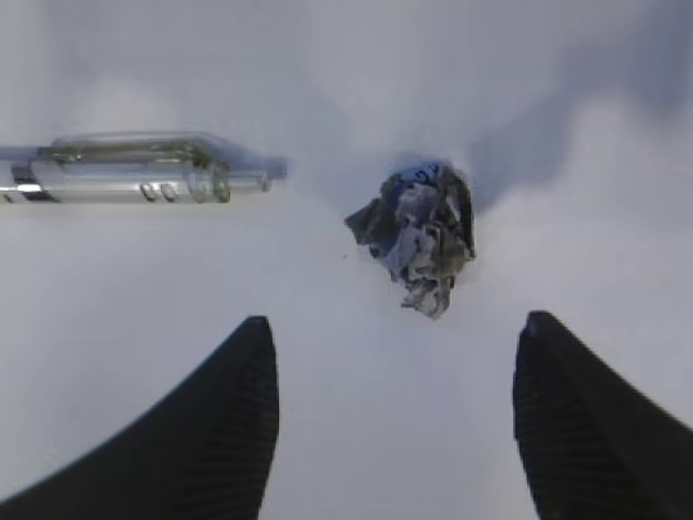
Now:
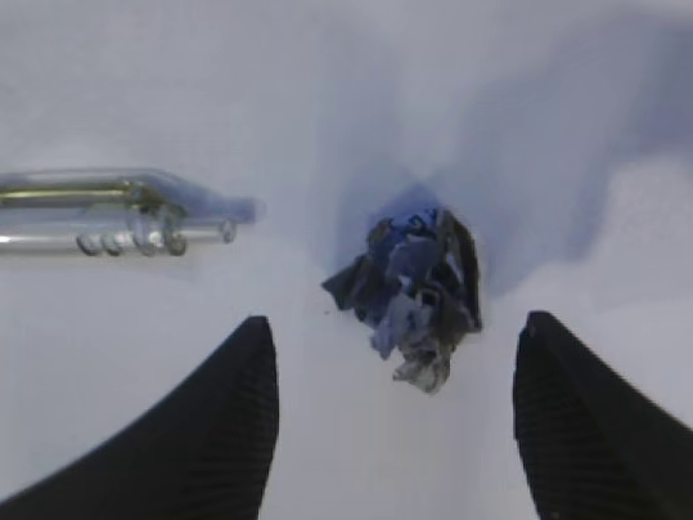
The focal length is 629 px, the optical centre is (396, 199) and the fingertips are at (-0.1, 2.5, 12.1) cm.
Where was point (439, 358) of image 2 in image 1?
[439, 288]
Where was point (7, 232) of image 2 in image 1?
[81, 181]
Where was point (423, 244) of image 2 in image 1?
[427, 191]
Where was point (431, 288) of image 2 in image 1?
[433, 225]
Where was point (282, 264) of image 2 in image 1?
[309, 212]
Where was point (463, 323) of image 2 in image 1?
[460, 253]
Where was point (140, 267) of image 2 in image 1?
[189, 217]
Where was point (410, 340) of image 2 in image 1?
[416, 264]
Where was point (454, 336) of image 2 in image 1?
[453, 263]
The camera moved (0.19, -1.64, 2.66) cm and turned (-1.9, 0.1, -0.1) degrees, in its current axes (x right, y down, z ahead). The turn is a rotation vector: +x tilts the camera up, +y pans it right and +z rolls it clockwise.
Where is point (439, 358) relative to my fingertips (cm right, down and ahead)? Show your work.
In image 1: (439, 288)
Lens distortion: small
Corrected for the turn = (439, 288) rotated by (1.9, -0.1, 0.1) degrees = (438, 267)
Disparity in y = 267 - 358 = -91 px
Pixels from centre = 267 - 199 = 68 px
Depth = (focal length · move down - pixels from centre · move ahead) / disparity = (629 · (-1.64) - 68 · 2.66) / (-91) = (-1031.56 - 180.88) / (-91) = -1212.44 / (-91) = 13.3 cm
Right of the camera = (x - centre x) · depth / focal length = (439 - 396) · 13.3 / 629 = 0.9 cm
Down from the camera = (y - centre y) · depth / focal length = (358 - 199) · 13.3 / 629 = 3.4 cm
From the fingertips = (right, down, depth) - fingertips = (0.9, 3.4, 13.3) - (-0.1, 2.5, 12.1) = (1.0, 0.9, 1.2) cm
Would closing now pinch that exact spot? maybe
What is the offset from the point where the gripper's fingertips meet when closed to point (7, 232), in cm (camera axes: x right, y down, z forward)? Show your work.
In image 1: (81, 181)
Lens distortion: small
Corrected for the turn = (81, 181) rotated by (1.9, -0.1, 0.1) degrees = (79, 160)
Disparity in x = 79 - 7 = 72 px
Pixels from centre = 79 - 396 = -317 px
Depth = (focal length · move right - pixels from centre · move ahead) / disparity = (629 · 0.19 - (-317) · 2.66) / 72 = (119.51 - (-843.22)) / 72 = 962.73 / 72 = 13.4 cm
Right of the camera = (x - centre x) · depth / focal length = (7 - 396) · 13.4 / 629 = -8.3 cm
Down from the camera = (y - centre y) · depth / focal length = (232 - 199) · 13.4 / 629 = 0.7 cm
From the fingertips = (right, down, depth) - fingertips = (-8.3, 0.7, 13.4) - (-0.1, 2.5, 12.1) = (-8.2, -1.8, 1.3) cm
Would closing now pinch that exact spot? no
